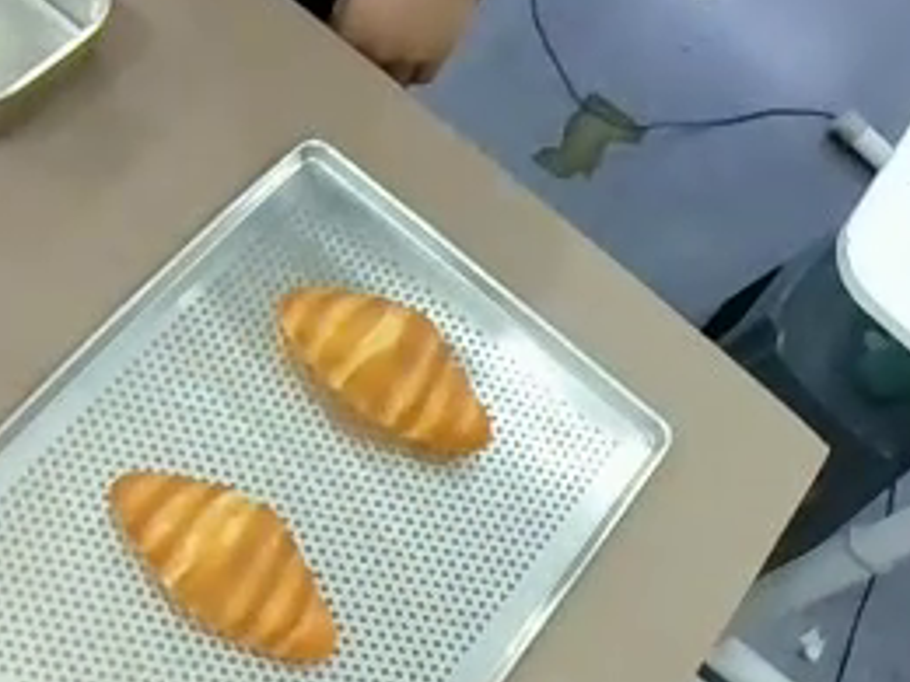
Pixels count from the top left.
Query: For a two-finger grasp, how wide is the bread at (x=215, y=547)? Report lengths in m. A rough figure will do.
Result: Maybe 0.07 m.
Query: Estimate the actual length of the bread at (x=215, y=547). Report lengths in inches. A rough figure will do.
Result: Maybe 5 in.
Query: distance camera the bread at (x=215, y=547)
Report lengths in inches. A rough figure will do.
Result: 26 in, roughly.
